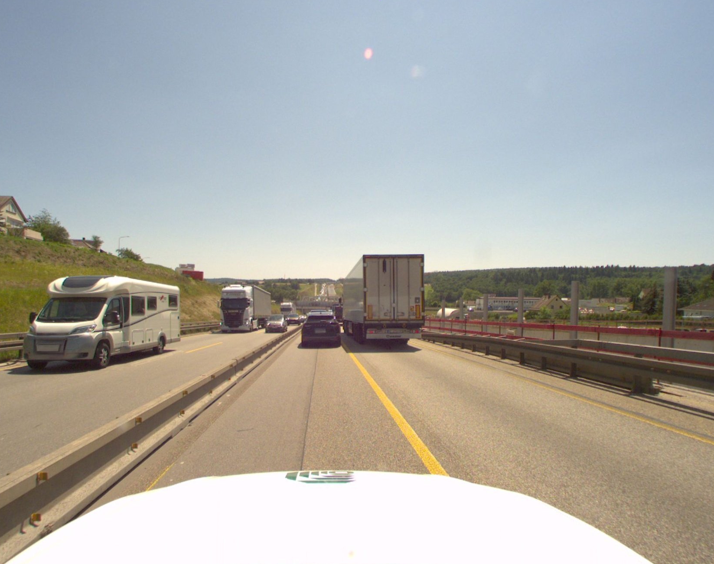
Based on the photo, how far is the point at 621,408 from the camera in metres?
6.86

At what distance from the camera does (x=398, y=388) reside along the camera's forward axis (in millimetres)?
8333

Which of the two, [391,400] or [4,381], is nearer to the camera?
[391,400]

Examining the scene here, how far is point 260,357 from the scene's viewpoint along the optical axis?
42.3ft

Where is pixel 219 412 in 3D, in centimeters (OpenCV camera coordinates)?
(-216, 201, 624)

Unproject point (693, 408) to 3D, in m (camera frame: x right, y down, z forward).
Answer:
(5.15, 1.95, 6.95)

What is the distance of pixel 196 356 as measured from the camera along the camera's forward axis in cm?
1423

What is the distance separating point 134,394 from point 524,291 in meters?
21.4

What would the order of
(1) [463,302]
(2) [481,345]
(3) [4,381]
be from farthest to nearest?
(1) [463,302] → (2) [481,345] → (3) [4,381]

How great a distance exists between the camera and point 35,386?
322 inches

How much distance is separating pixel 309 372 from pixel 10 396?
6.28m

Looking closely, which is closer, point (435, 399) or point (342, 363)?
point (435, 399)

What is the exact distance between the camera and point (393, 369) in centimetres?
1119

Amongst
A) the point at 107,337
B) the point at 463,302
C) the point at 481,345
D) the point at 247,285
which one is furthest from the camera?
the point at 247,285

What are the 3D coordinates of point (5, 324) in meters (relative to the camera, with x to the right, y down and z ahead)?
(-16.15, 1.88, 17.66)

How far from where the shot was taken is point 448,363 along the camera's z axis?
42.0ft

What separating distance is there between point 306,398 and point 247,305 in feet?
92.8

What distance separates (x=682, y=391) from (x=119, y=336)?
13.9 m

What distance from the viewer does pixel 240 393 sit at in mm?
7673

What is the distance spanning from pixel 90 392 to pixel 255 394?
3.28m

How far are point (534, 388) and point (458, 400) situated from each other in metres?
2.15

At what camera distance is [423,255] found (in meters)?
18.0

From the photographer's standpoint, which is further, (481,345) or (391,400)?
(481,345)
